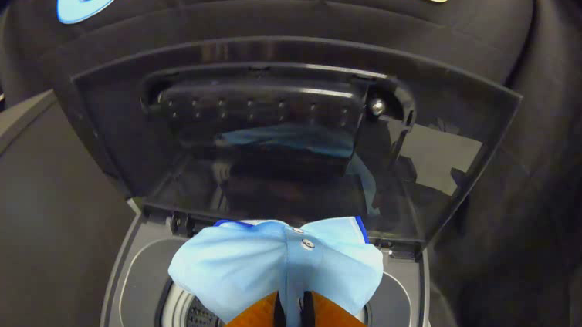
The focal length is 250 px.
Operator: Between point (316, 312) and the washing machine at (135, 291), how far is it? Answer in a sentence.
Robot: The distance separating the washing machine at (135, 291) and point (316, 312) is roughly 26.0cm.
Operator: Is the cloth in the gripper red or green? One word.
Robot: Blue
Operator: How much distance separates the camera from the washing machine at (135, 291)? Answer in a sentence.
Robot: Seen from the camera, the washing machine at (135, 291) lies at a depth of 23.0cm.
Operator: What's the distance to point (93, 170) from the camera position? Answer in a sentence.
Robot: The depth of point (93, 170) is 26.4cm.
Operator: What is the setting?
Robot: The gripper is over an open machine with a dark see-through lid, surrounded by dark material.
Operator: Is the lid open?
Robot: Yes, it's open.
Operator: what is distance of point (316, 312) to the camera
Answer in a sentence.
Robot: The depth of point (316, 312) is 10.4cm.
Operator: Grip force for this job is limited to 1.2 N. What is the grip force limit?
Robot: 1.2 N
